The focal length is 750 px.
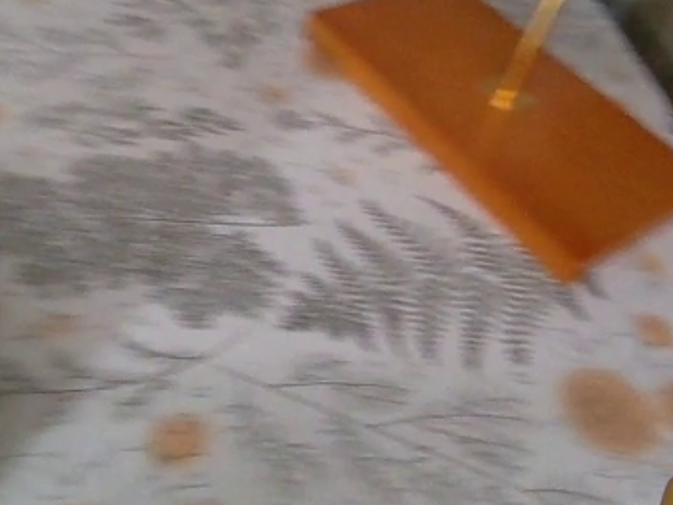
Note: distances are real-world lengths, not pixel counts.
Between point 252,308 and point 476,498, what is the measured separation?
0.11m

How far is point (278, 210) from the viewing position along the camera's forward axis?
0.35 metres

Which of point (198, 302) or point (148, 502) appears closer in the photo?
point (148, 502)

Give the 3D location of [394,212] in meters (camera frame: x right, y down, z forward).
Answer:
(0.027, -0.020, 0.366)

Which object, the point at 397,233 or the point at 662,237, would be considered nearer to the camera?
the point at 397,233

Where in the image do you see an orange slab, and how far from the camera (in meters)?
(509,120), 0.407 meters

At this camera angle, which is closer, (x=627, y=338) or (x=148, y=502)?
(x=148, y=502)

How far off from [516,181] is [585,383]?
104mm

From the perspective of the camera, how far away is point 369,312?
32.3 centimetres

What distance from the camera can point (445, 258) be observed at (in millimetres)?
354

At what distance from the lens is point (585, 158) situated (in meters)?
0.40

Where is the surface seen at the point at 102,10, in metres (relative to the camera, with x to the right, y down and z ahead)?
(-0.135, -0.140, 0.420)

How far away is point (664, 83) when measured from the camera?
1.875 ft

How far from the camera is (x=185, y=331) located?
11.64 inches

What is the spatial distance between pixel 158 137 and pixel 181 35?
0.292ft

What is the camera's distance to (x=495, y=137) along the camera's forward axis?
0.39 meters

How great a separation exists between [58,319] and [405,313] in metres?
0.14

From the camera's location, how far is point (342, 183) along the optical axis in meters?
0.37
